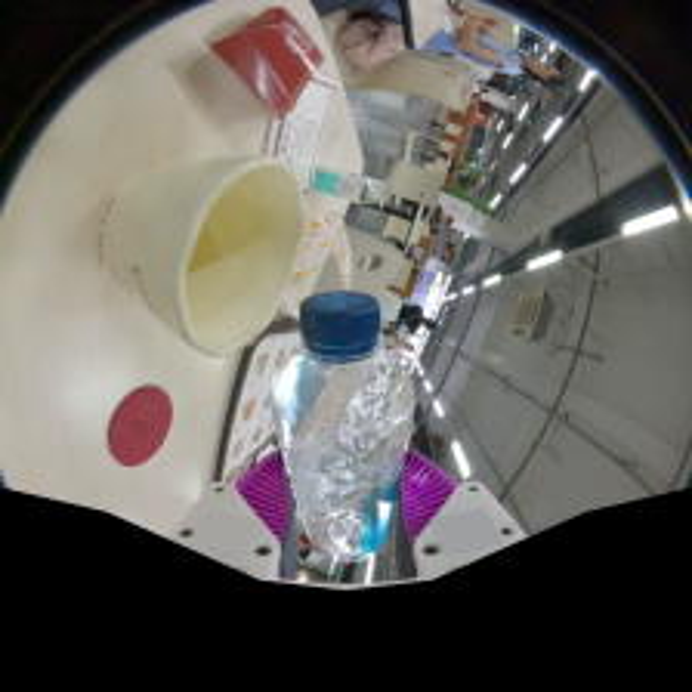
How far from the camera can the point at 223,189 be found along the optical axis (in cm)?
7.3

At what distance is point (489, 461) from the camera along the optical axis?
3.933 metres

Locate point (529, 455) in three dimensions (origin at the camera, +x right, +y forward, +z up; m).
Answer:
(2.622, 2.962, -1.601)

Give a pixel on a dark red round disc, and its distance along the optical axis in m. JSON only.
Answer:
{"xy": [146, 424], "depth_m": 0.190}

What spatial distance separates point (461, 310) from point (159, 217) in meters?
7.829

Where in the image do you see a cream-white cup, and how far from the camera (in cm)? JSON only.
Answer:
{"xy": [205, 248], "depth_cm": 14.4}

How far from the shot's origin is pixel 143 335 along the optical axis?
6.45 inches

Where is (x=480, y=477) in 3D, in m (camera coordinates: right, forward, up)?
(2.368, 3.960, -2.370)

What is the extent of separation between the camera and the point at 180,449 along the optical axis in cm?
26.2

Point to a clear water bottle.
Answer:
[353,434]

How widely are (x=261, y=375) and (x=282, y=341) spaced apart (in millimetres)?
76

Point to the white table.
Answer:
(109,140)

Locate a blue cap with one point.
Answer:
[341,322]

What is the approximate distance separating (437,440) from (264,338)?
23.099 ft

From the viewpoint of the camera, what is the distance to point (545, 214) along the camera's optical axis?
3972 millimetres

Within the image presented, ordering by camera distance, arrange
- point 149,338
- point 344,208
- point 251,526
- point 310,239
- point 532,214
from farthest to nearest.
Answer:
point 532,214
point 344,208
point 310,239
point 149,338
point 251,526

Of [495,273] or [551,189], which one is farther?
[495,273]

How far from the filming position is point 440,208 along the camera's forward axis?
4.054 metres

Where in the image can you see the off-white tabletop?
[125, 125]

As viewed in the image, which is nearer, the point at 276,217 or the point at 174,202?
the point at 174,202

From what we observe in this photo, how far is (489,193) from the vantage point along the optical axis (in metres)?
5.728

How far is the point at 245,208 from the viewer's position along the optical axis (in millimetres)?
130

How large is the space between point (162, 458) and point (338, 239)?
1.120ft
